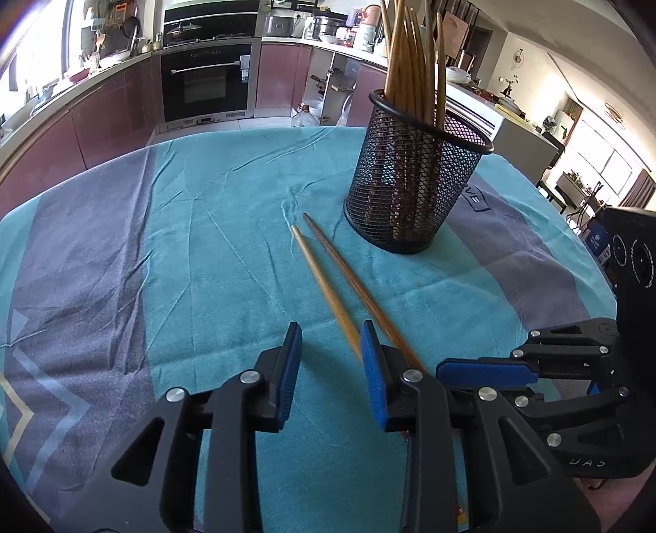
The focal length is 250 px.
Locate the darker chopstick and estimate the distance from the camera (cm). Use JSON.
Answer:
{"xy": [361, 293], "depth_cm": 15.9}

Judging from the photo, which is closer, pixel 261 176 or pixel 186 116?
pixel 261 176

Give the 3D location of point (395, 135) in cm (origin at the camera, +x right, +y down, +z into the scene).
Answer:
(3.8, -7.7, 13.2)

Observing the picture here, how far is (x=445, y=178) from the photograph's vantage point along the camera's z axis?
0.140m

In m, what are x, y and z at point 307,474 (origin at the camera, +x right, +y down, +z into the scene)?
(-0.011, 0.099, 0.088)

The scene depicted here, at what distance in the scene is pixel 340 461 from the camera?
0.312ft

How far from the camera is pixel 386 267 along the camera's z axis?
177 millimetres

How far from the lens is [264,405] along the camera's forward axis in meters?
0.069

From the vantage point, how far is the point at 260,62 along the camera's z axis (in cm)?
153.9

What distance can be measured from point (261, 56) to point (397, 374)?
7.679 ft

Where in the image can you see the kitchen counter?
(102, 69)

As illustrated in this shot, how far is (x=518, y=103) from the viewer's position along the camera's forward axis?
8.762ft

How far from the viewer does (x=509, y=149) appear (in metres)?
0.585

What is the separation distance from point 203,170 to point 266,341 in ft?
0.568

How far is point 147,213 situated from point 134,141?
1.751 m

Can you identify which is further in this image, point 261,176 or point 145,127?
point 145,127

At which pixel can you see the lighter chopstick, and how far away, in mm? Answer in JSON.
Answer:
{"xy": [323, 287], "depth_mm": 156}

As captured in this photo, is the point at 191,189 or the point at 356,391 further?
the point at 191,189

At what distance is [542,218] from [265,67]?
2.246 meters

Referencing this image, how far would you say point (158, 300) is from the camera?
12.7cm
